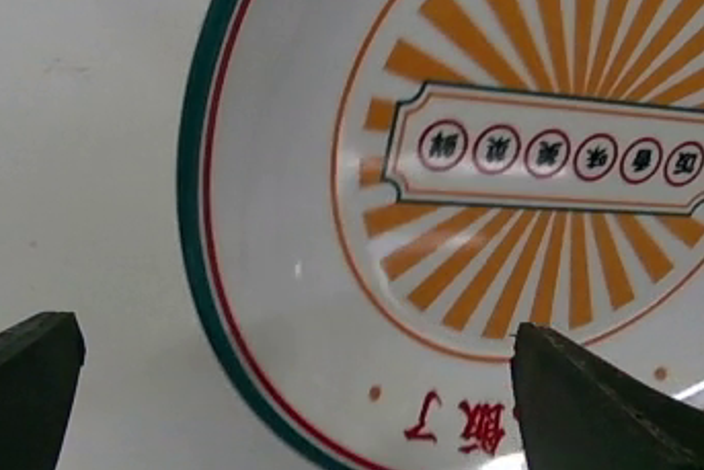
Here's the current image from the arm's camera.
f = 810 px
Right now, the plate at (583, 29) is 9.6cm from the gripper tips.
